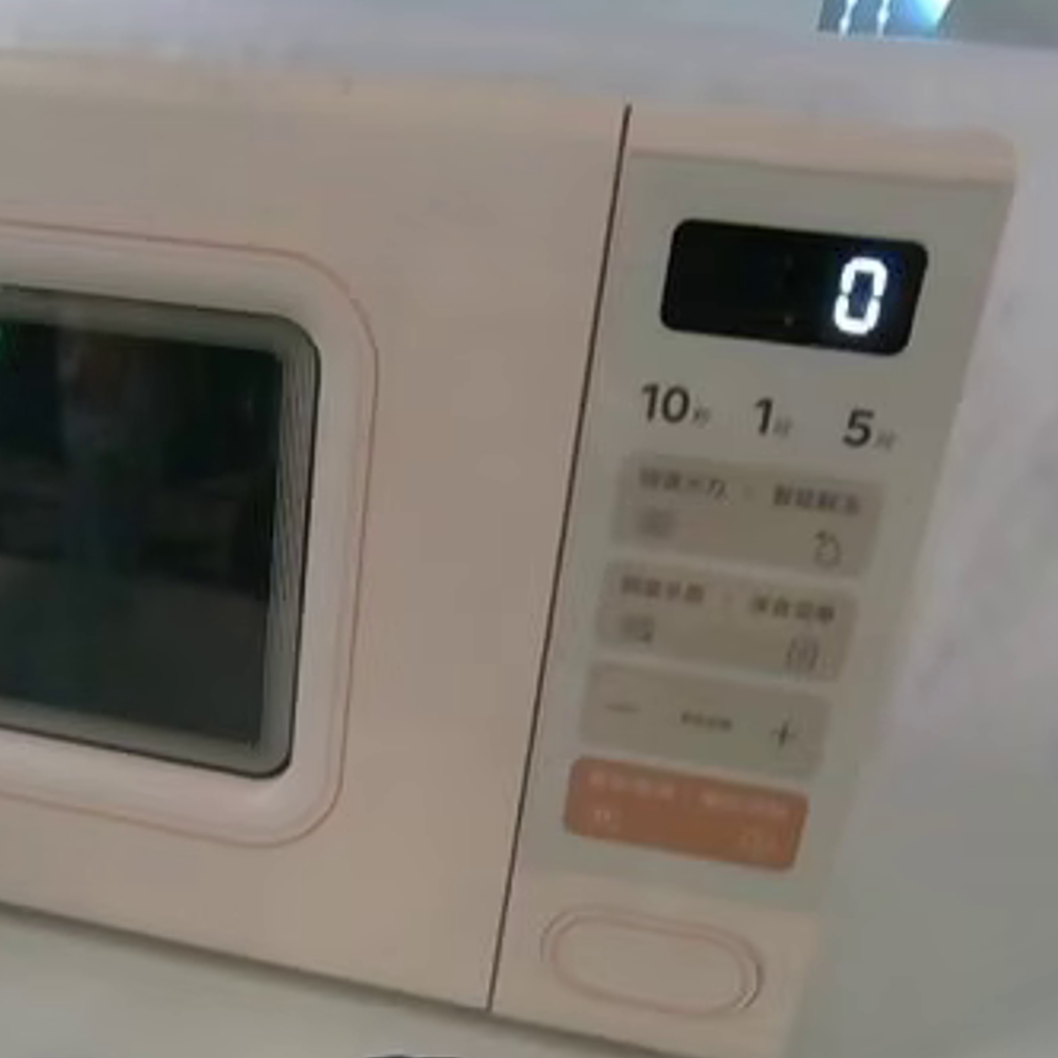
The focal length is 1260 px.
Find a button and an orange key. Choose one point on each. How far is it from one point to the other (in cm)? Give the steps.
Button: pixel (656, 961), depth ≈ 33.0 cm
Orange key: pixel (687, 818), depth ≈ 31.4 cm
Offset across the image ≈ 4.0 cm
Depth offset = 33.0 - 31.4 = 1.6 cm
Straight-line distance = √(offset across the image² + depth offset²) = √(4.0² + 1.6²) = 4.3 cm
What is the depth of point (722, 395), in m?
0.276
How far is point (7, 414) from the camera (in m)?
0.324
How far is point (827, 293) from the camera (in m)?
0.264
